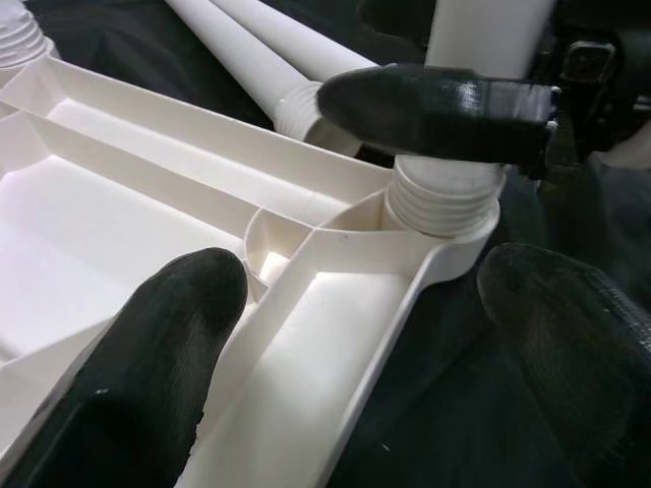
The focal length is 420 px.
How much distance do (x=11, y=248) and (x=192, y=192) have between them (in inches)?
3.64

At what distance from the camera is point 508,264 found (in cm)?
9.0

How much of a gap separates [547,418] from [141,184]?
0.212 meters

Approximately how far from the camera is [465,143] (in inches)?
4.36

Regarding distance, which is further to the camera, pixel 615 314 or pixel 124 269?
pixel 124 269

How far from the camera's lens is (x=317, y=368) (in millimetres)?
161

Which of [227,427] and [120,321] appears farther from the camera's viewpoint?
[227,427]

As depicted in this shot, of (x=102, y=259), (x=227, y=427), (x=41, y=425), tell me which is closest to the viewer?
(x=41, y=425)

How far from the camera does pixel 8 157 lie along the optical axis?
23.5 cm

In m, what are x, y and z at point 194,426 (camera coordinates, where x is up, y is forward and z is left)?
(-0.033, 0.075, 0.025)

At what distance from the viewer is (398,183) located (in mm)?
172

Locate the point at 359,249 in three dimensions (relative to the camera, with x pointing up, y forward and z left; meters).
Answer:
(-0.003, 0.181, -0.012)

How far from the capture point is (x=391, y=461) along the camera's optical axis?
0.473 feet

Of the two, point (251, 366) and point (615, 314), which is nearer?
point (615, 314)

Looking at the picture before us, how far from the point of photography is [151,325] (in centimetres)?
6.5

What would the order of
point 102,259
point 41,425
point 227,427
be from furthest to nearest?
1. point 102,259
2. point 227,427
3. point 41,425

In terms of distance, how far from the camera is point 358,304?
0.179m

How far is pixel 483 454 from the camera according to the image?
14.5 cm

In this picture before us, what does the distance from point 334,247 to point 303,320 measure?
34mm

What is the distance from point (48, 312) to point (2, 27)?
0.569 ft

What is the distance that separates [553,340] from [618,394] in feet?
0.047

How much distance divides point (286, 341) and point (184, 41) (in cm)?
26.1

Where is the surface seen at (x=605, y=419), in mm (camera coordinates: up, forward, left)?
(-26, 62, -41)
